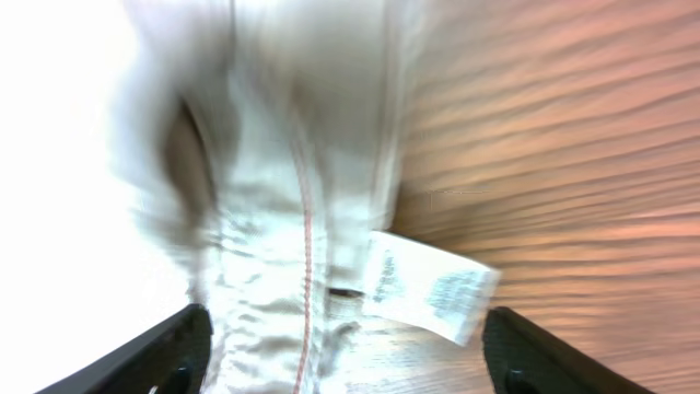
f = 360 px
Query: Determine whether the white label is positioned to the right of the gripper in the frame.
[1] No
[2] Yes
Result: [2]
Query: Along the tool's pointing axis, how far past the tip is the white label?
[1] 2 in
[2] 12 in
[3] 6 in
[4] 3 in
Result: [1]
